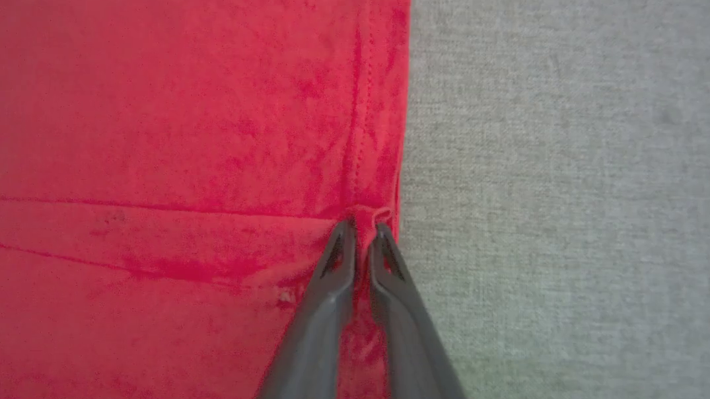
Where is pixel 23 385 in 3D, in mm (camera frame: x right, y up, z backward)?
(-105, -59, -97)

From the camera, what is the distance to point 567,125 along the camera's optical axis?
4.21 inches

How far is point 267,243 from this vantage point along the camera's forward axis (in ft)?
0.33

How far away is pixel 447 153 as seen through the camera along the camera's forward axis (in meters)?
0.11

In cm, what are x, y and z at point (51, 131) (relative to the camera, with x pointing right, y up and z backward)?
(-10.7, 2.4, -11.1)

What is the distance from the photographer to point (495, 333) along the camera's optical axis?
0.319ft

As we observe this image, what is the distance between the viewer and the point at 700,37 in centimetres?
11.2

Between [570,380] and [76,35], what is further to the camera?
[76,35]

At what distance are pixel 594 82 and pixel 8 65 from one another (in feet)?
0.70

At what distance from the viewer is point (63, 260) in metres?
0.10

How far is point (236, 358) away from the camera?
9.6 centimetres

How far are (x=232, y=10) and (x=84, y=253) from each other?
0.317 feet

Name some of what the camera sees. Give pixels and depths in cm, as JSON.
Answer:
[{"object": "red hem", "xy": [368, 217], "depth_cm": 9.8}]

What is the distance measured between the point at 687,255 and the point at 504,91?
0.250 feet

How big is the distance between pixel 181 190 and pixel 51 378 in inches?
2.81

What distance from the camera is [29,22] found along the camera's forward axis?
118 mm
